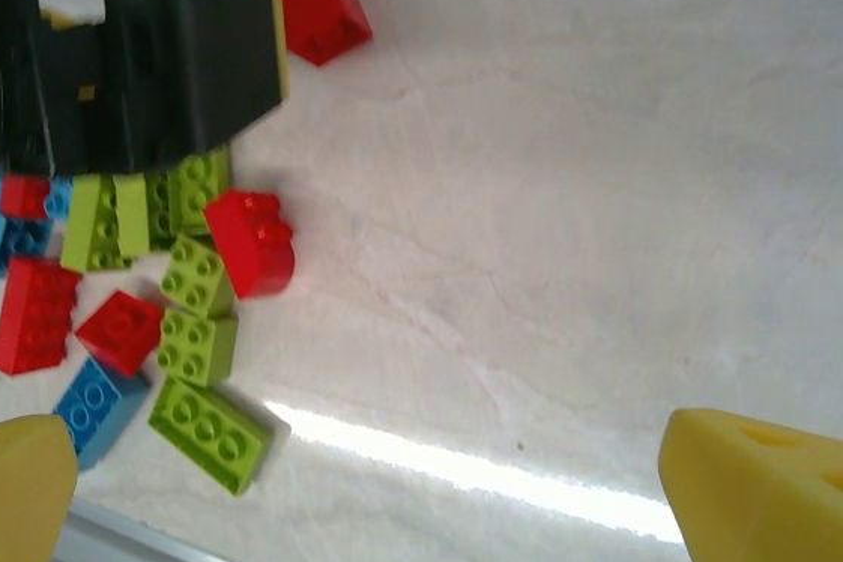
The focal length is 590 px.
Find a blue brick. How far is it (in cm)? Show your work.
Pixel: (102, 398)
Edge pixels: (65, 394), (122, 430)
Size in the image = √((122 - 65)² + (430 - 394)²) = 67 px
True size ≈ 3.7 cm
Distance from the camera = focal length · true size / size in the image = 590 · 3.7 / 67 = 32.6 cm
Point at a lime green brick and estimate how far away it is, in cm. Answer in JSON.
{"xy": [217, 435], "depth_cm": 28.9}
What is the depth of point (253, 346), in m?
0.294
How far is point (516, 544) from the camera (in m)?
0.239
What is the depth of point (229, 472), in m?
0.287
